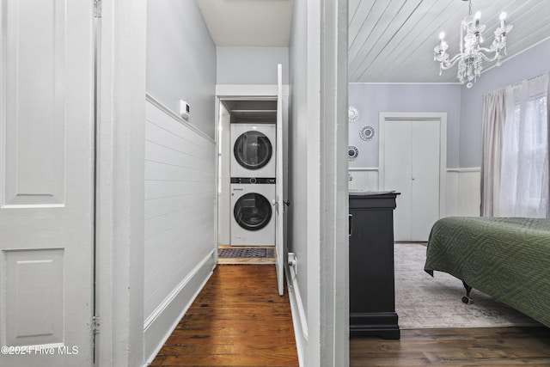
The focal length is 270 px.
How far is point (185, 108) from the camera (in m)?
1.976
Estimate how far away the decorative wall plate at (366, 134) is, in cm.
449.2
